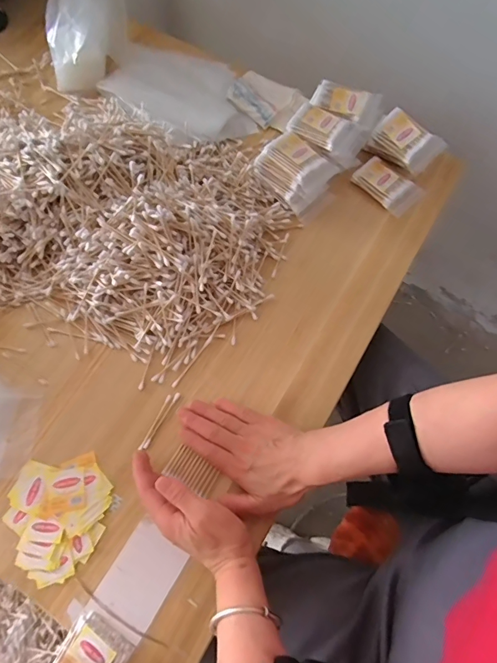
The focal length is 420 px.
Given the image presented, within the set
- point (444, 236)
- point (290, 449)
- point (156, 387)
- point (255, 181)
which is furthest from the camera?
point (444, 236)

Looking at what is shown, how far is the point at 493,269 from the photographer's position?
75.0 centimetres

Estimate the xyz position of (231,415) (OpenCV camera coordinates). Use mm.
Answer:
(-19, 93, 466)

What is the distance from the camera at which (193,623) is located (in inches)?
15.99

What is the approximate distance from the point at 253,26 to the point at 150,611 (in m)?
0.877

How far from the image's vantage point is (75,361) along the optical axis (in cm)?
50.4

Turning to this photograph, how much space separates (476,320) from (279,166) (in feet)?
1.988

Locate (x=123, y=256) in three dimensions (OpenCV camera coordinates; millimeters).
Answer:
(-146, -88, 493)

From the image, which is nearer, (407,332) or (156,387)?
(156,387)

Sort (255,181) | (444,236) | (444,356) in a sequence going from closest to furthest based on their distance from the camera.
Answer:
(255,181) → (444,236) → (444,356)

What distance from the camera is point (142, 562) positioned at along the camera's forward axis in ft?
1.396

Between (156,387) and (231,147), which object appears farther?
(231,147)

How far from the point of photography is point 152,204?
0.497m

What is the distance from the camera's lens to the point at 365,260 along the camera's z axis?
0.549 meters

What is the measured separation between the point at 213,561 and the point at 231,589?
30 mm

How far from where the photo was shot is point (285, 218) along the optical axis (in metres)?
0.555

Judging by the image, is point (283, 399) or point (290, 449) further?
point (283, 399)

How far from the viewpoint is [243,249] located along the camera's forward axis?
51.8cm

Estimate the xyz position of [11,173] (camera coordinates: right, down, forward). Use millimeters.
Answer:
(-280, -187, 498)

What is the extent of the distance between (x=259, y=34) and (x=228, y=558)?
813mm

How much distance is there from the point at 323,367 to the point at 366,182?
0.836 ft

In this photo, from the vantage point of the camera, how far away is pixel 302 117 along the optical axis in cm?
54.1

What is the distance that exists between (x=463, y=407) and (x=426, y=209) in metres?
0.320
